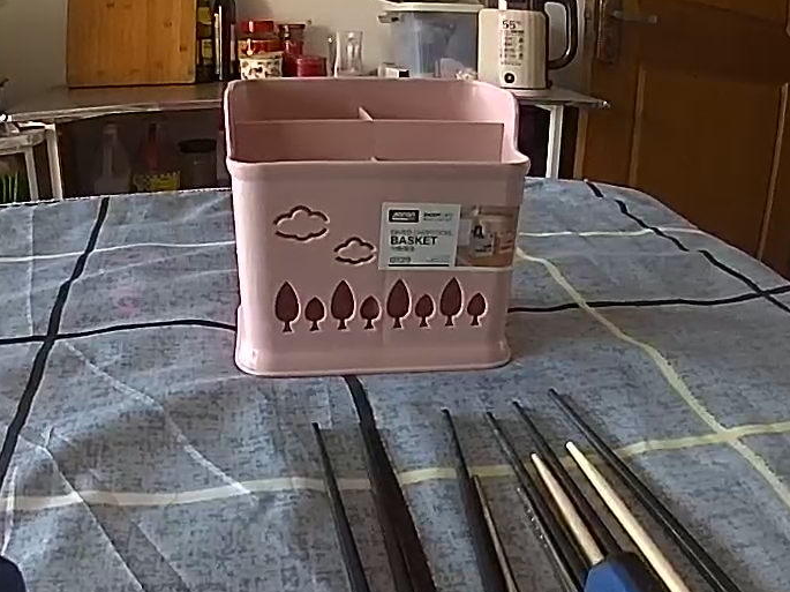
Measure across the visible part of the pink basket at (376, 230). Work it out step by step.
True span ≈ 13.8 cm
Opposite edges: (234, 229), (518, 220)
Span in pixels = √((518 − 234)² + (229 − 220)²) = 284 px
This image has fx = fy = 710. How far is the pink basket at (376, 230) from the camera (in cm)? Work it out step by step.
Distance = focal length × true span / span in pixels = 710 × 13.8 / 284 = 34.5 cm
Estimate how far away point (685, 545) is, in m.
0.23
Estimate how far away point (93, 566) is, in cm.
23.4
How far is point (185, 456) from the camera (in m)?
0.30
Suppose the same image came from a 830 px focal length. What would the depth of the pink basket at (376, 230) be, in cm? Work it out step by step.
Distance = focal length × true span / span in pixels = 830 × 13.8 / 284 = 40.3 cm
